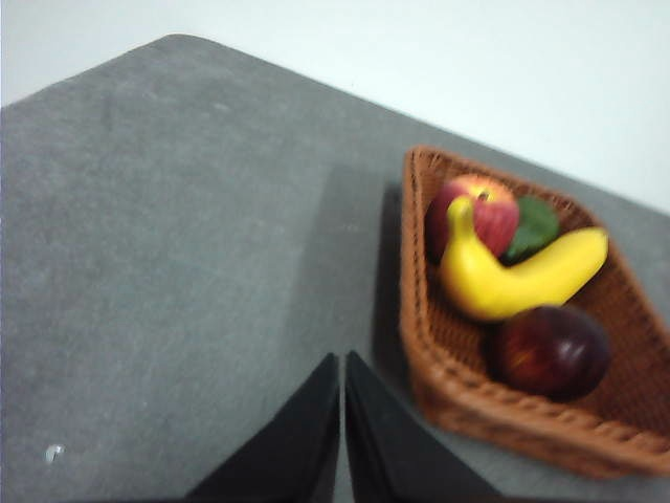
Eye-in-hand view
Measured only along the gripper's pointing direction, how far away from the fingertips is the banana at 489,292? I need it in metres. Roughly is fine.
0.18 m ahead.
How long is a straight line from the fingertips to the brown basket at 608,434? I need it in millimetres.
176 mm, roughly.
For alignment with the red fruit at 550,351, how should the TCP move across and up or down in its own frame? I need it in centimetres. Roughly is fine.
You'd move 12 cm right and 8 cm down.
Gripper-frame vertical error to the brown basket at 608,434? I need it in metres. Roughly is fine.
Go 0.09 m down.
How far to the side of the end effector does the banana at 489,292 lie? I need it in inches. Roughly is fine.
Approximately 4 in right.
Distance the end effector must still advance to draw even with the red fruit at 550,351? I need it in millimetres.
132 mm ahead.
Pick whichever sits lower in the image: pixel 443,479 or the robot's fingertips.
In the image, pixel 443,479 appears lower than the robot's fingertips.
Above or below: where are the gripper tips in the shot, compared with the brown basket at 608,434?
The gripper tips appear above the brown basket at 608,434 in the shot.
